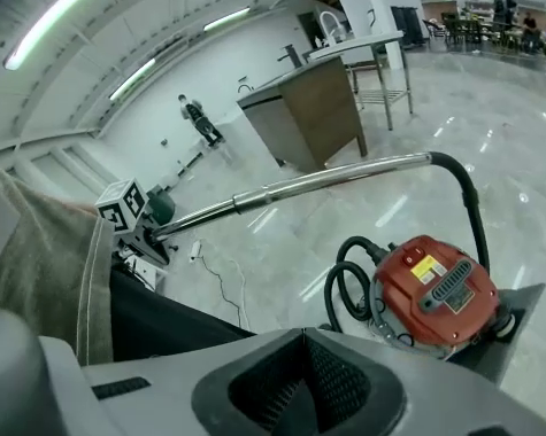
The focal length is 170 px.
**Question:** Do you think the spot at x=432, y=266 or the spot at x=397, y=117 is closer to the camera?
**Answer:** spot at x=432, y=266

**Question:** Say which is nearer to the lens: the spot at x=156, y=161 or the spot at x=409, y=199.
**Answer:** spot at x=409, y=199

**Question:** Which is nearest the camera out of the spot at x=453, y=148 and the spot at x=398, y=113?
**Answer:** spot at x=453, y=148

